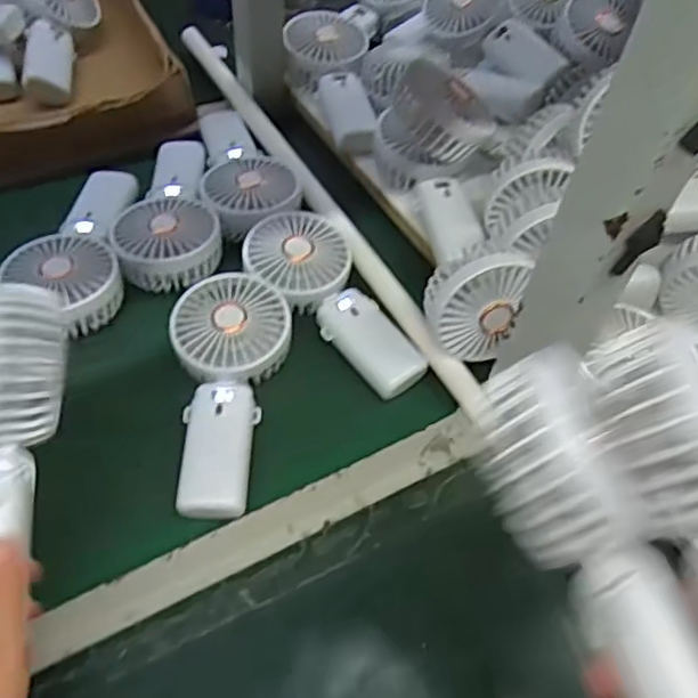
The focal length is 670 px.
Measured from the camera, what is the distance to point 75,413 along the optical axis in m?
0.471

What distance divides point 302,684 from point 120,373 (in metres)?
0.258

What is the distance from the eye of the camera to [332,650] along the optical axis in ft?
1.322

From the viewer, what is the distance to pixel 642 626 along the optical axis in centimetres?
23.2

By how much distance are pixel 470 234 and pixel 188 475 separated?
296 mm

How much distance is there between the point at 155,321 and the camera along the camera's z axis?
0.546m

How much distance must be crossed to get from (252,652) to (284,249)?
0.986 ft

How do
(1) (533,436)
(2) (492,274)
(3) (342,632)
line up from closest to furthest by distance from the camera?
(1) (533,436) → (3) (342,632) → (2) (492,274)

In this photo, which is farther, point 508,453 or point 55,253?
point 55,253

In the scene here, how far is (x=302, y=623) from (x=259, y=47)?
1.720 ft

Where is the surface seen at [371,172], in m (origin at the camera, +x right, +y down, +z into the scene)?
(0.021, -0.164, 0.624)

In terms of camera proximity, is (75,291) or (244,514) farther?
(75,291)

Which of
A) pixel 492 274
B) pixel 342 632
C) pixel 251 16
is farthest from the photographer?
pixel 251 16

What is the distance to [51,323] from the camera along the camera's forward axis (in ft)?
1.183

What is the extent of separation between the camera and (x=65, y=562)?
43.6cm

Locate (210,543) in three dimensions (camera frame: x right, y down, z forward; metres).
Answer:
(-0.089, 0.124, 0.430)

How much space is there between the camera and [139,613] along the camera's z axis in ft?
1.318

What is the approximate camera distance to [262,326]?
502 millimetres

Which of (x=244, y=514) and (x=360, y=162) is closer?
(x=244, y=514)

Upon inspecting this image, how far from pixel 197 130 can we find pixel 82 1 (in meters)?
0.224

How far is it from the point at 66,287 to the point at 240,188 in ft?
0.565

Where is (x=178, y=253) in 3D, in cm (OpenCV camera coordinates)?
(-13.6, -7.6, 53.6)

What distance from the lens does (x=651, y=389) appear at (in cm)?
24.7
